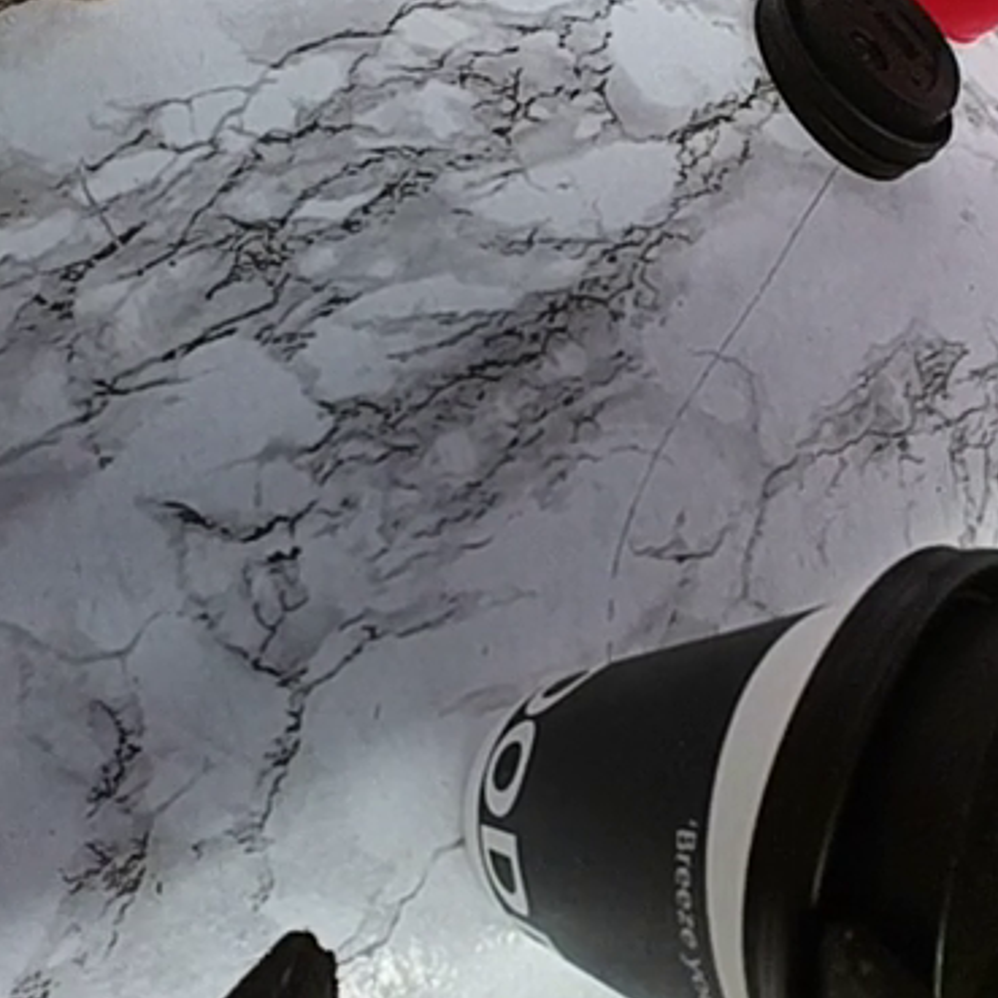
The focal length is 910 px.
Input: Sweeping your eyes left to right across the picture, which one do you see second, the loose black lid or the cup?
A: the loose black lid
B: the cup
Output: A
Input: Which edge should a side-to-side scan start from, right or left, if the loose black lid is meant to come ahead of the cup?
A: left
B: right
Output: B
